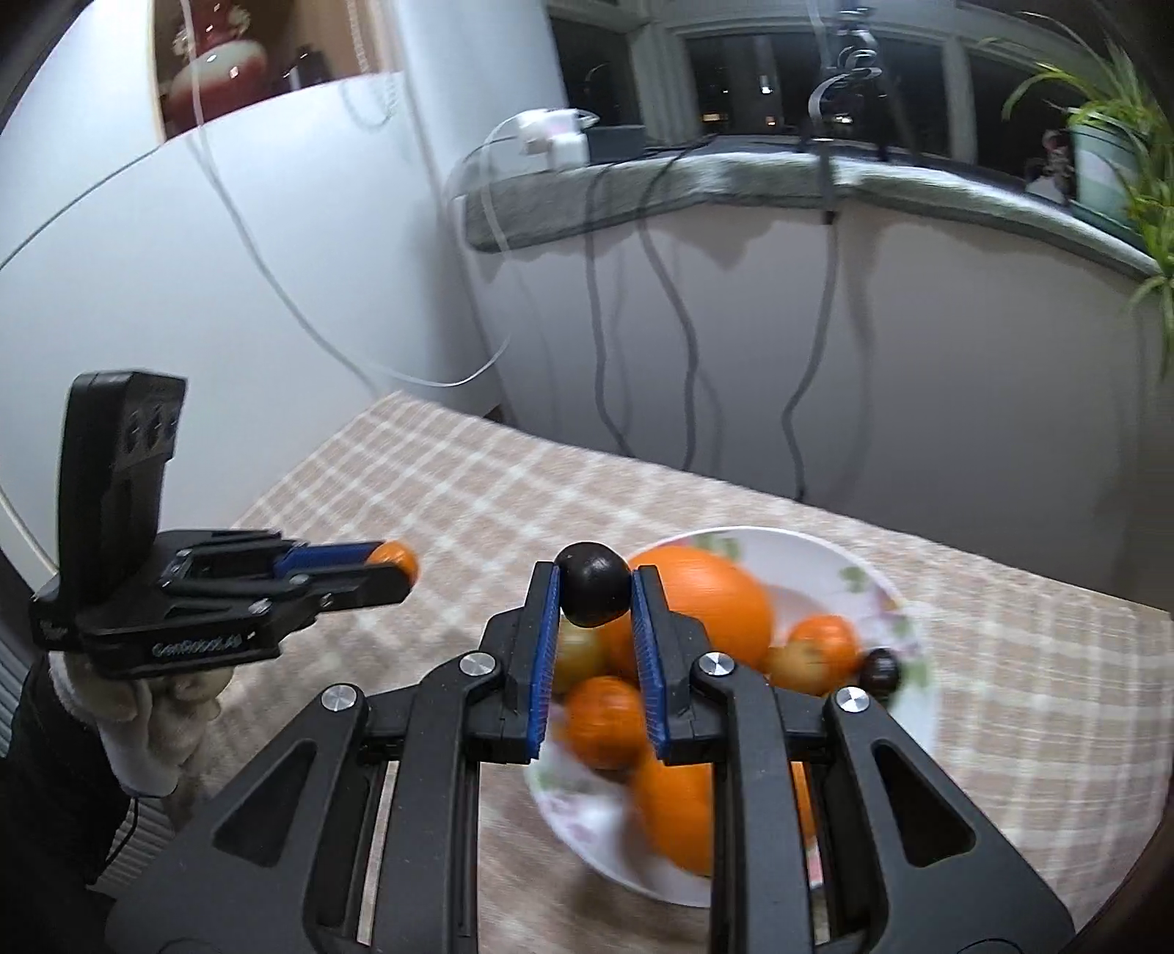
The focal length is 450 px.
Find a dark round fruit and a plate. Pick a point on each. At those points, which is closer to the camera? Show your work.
Dark round fruit: pixel (593, 593), depth ≈ 11.8 cm
Plate: pixel (822, 558), depth ≈ 19.9 cm
Comparison: 11.8 < 19.9
Closer: dark round fruit
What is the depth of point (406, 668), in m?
0.23
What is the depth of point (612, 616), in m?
0.12
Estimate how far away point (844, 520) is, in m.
0.25
